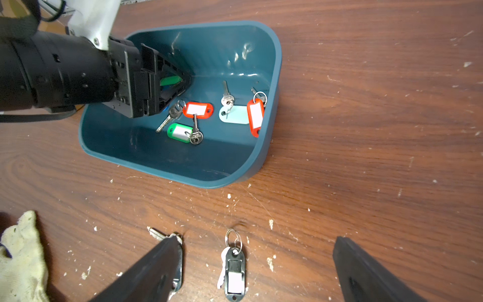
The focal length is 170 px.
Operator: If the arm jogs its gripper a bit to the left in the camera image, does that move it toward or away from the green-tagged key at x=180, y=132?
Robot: toward
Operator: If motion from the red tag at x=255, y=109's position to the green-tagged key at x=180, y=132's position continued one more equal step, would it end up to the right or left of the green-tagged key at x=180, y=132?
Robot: left
